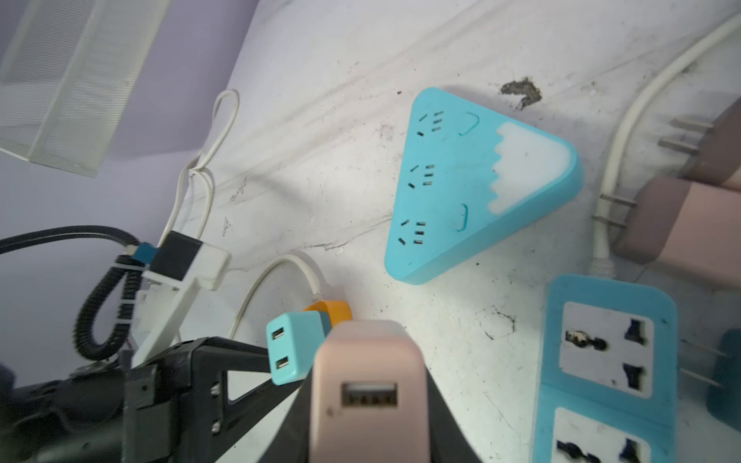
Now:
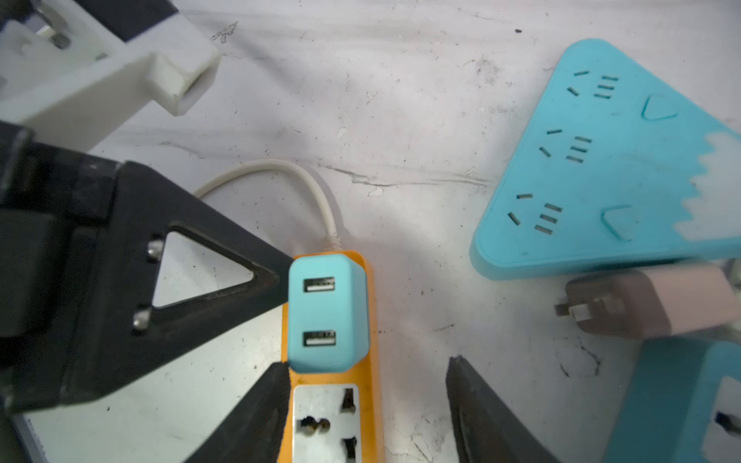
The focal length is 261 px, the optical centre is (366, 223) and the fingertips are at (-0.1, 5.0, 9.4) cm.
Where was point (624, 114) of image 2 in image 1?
[449, 137]
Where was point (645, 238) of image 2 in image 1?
[472, 223]
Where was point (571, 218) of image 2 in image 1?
[430, 227]
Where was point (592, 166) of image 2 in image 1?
[437, 184]
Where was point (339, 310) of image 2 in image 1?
[288, 343]
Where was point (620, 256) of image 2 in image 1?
[460, 243]
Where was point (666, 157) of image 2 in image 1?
[476, 158]
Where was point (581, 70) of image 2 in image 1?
[422, 115]
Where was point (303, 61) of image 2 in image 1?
[283, 182]
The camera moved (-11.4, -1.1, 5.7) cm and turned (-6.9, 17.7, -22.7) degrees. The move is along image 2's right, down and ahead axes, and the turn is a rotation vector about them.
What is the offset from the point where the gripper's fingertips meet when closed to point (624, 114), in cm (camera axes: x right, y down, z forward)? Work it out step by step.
Match in image 1: (449, 137)
Lens distortion: small
Without the rotation = (449, 137) rotated by (6.9, -17.7, 22.7) degrees = (401, 131)
Parallax in x = 401 − 624 = -223 px
Pixels from centre = 401 − 366 = 35 px
Depth = (focal length × move right − pixels from centre × move ahead) / parallax = (261 × (-11.4) − 35 × 5.7) / (-223) = (-2975.4 − 199.5) / (-223) = -3174.9 / (-223) = 14.2 cm
Right of the camera ≈ 14.1 cm
Down from the camera ≈ -5.6 cm
Offset = (right, down, depth) − fingertips = (14.1, -5.6, 14.2) − (-0.1, 5.0, 9.4) = (14.2, -10.6, 4.8) cm
Would closing now pinch that exact spot? no
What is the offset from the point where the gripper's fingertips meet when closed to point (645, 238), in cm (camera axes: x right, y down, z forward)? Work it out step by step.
Match in image 1: (472, 223)
Lens distortion: small
Without the rotation = (472, 223) rotated by (6.9, -17.7, 22.7) degrees = (386, 216)
Parallax in x = 386 − 645 = -259 px
Pixels from centre = 386 − 366 = 20 px
Depth = (focal length × move right − pixels from centre × move ahead) / parallax = (261 × (-11.4) − 20 × 5.7) / (-259) = (-2975.4 − 114) / (-259) = -3089.4 / (-259) = 11.9 cm
Right of the camera = (x − centre x) × depth / focal length = (645 − 366) × 11.9 / 261 = 12.7 cm
Down from the camera = (y − centre y) × depth / focal length = (238 − 223) × 11.9 / 261 = 0.7 cm
Offset = (right, down, depth) − fingertips = (12.7, 0.7, 11.9) − (-0.1, 5.0, 9.4) = (12.8, -4.3, 2.5) cm
Would closing now pinch that exact spot? no
